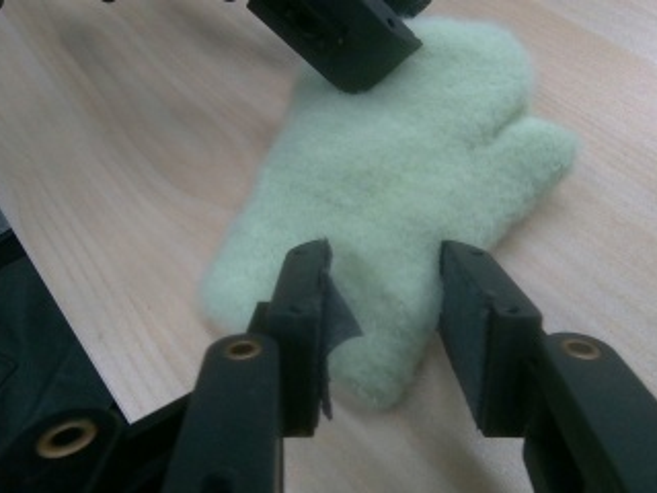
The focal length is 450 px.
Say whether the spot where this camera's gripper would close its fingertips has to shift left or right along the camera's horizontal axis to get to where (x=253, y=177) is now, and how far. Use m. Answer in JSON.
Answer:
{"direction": "left", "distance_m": 0.037}

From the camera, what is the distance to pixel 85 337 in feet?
0.43

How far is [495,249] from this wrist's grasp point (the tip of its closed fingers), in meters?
0.03

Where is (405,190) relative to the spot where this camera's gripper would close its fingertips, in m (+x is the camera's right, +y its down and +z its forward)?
(0.005, -0.019, -0.013)

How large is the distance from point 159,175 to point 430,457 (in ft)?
0.40

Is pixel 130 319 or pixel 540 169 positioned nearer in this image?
pixel 540 169

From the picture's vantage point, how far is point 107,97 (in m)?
0.17

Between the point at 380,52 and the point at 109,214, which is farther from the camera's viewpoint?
the point at 109,214

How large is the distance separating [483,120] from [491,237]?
0.03 meters

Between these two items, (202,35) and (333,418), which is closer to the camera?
(333,418)

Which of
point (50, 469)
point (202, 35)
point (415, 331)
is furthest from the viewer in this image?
point (202, 35)

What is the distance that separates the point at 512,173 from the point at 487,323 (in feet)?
0.14

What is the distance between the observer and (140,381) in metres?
0.12

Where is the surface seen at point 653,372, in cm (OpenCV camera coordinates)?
(7.8, 3.0, 10.4)

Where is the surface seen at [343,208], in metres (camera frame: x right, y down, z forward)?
(0.004, -0.009, 0.100)

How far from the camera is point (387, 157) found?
0.10 meters

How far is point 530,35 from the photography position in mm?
155

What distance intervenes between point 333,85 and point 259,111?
0.184 ft

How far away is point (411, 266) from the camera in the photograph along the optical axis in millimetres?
93

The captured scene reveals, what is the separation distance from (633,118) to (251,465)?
0.15m

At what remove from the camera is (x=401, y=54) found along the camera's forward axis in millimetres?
98

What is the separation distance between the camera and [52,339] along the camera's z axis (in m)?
0.24

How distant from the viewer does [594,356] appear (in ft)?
0.21

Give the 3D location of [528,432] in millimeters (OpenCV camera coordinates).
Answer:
(31, 29, 68)

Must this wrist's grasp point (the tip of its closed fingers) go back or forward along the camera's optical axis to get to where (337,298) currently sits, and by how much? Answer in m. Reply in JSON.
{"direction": "back", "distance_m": 0.024}

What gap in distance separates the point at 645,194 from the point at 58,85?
214 millimetres

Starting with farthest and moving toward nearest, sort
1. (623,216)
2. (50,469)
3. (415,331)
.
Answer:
(623,216)
(415,331)
(50,469)
